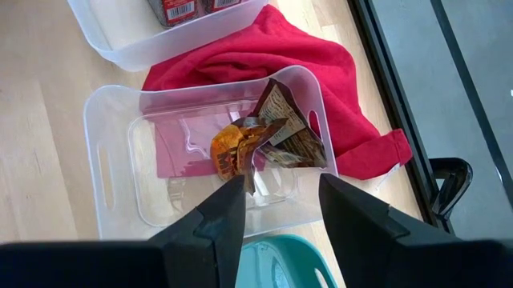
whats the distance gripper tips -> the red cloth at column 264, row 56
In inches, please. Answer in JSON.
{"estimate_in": 6.7}

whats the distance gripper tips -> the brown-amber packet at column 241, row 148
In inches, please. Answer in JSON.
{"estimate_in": 4.2}

